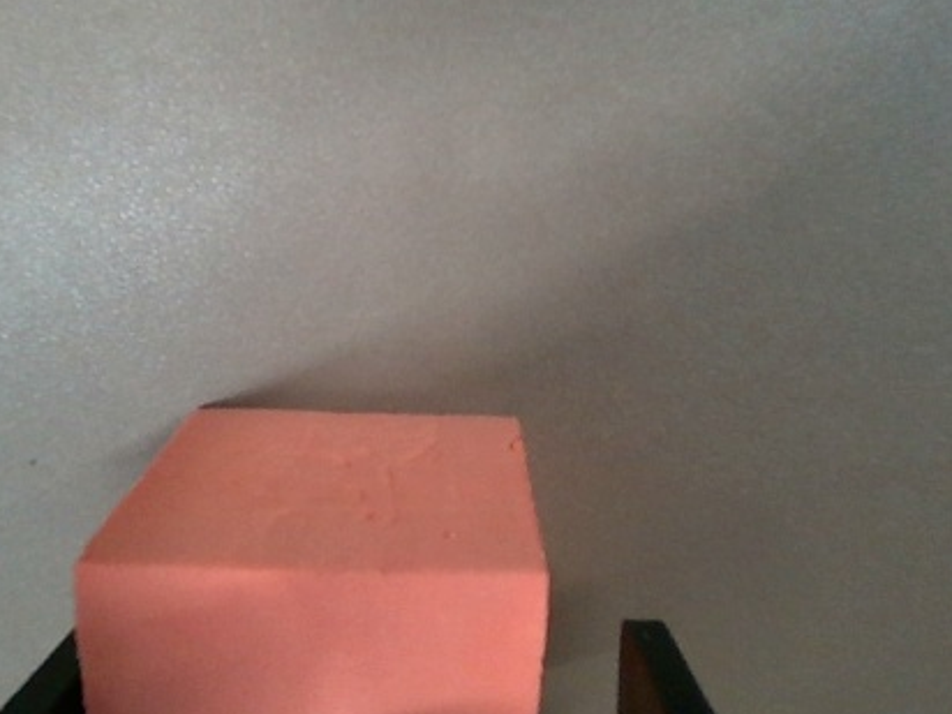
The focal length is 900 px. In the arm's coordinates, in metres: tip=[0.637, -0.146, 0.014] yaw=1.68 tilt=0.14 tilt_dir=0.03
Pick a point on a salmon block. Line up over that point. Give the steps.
Salmon block: pixel (324, 555)
Going straight down, the gripper lands at: (376, 672)
Offset right in the image ≈ -0.002 m
Offset up in the image ≈ 0.042 m
Image right, in the arm's axes = (cos(yaw), sin(yaw)) = (cos(1.68), sin(1.68)) = (-0.109, 0.994)
Image up, in the arm's axes = (-sin(yaw), cos(yaw)) = (-0.994, -0.109)
Move = offset right * image right + offset up * image up = -0.002 * (-0.109, 0.994) + 0.042 * (-0.994, -0.109) = (-0.042, -0.007) m
Goal = tip + move = (0.637, -0.146) + (-0.042, -0.007) = (0.595, -0.153) m
Distance to move = sqrt((-0.042)^2 + (-0.007)^2) = 0.043 m
Lined up already (within 0.02 m)? 0.043 >= 0.02, so no
